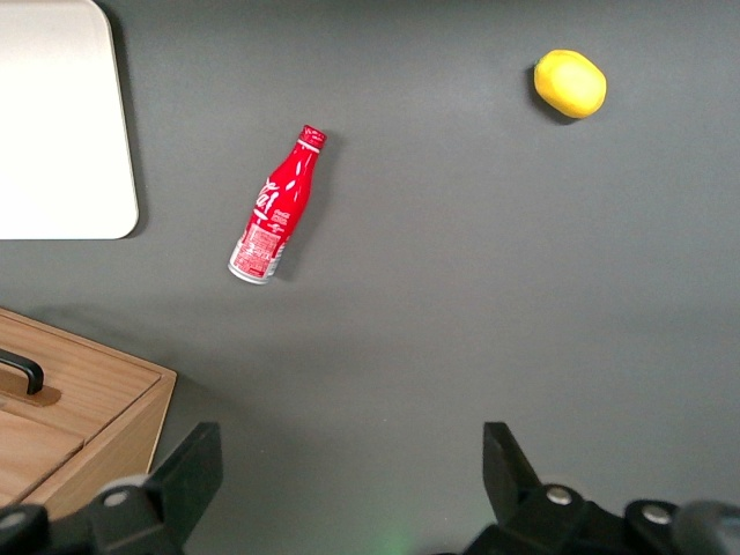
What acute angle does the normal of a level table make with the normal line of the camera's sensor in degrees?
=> around 14°
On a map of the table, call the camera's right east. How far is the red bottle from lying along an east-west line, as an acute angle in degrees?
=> around 61°
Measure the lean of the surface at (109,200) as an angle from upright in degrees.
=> around 89°
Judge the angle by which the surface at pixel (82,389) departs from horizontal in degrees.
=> around 90°
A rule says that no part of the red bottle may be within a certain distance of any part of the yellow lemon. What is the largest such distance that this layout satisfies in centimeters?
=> around 23.4 cm
